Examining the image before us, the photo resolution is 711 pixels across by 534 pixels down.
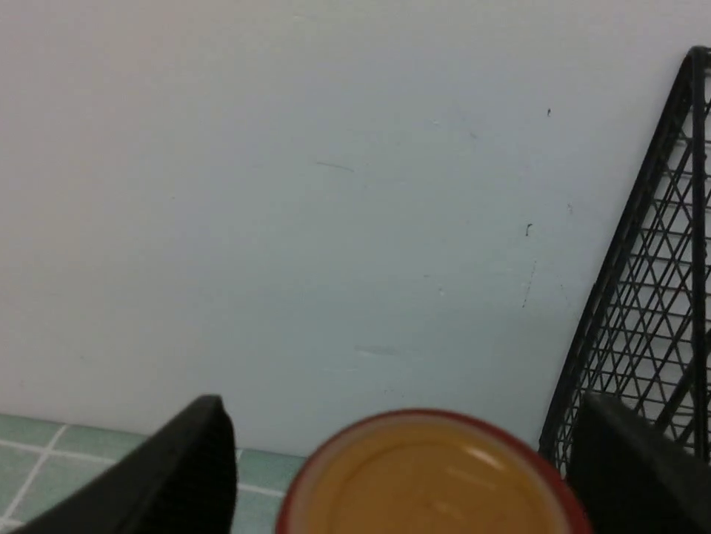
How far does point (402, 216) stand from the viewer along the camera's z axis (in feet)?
0.921

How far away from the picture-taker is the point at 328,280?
1.010 ft

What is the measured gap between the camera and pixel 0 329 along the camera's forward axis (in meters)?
0.369

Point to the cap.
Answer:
(432,483)

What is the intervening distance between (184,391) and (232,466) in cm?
27.6

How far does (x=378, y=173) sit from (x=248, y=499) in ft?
0.660

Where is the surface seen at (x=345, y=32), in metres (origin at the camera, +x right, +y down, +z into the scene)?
(-0.003, -0.083, 0.238)

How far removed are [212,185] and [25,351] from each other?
169mm

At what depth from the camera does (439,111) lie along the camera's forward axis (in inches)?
9.85

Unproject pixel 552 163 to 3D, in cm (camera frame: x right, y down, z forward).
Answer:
(7.5, -4.0, 25.3)

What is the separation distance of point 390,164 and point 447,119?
30 millimetres

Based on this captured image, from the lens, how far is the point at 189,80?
258 mm

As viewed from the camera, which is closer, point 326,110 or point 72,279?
point 326,110

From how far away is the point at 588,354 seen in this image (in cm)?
30.7

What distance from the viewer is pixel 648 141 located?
9.48 inches

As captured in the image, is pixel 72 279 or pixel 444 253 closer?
pixel 444 253

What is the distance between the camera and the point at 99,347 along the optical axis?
0.364 meters

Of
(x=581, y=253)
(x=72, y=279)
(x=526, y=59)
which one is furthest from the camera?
(x=72, y=279)
